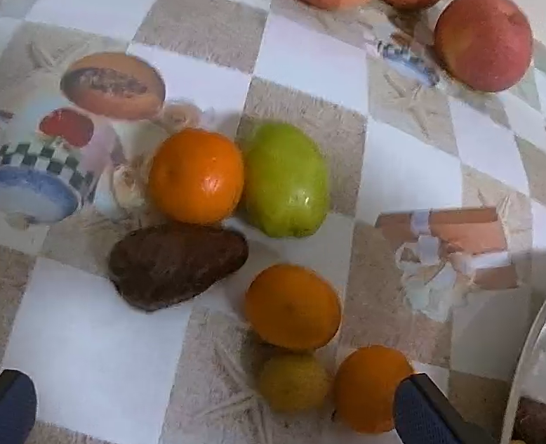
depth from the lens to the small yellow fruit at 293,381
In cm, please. 15.0 cm.
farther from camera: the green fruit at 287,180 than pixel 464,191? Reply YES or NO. NO.
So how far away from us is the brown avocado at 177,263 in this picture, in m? 0.146 m.
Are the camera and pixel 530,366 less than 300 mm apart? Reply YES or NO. YES.
